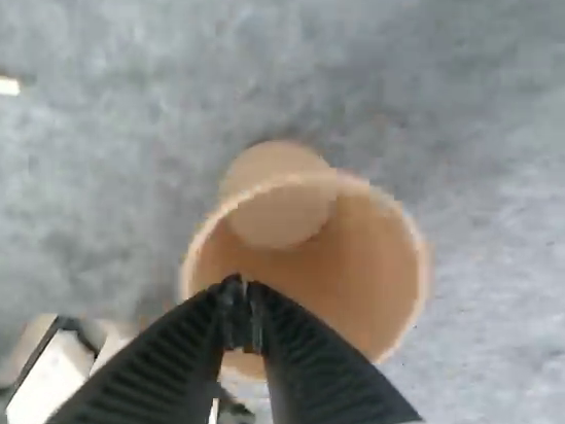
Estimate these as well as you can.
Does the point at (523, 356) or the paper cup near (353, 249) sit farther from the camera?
the point at (523, 356)

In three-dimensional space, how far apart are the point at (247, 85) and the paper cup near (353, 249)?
about 8.3 cm

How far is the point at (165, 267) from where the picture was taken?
about 23.1 cm

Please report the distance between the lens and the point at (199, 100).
about 19.9 cm

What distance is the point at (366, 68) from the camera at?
about 19.5 cm

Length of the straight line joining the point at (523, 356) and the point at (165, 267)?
about 20.1 cm

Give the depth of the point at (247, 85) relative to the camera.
about 19.7 cm

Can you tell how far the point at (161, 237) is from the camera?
about 22.4 cm

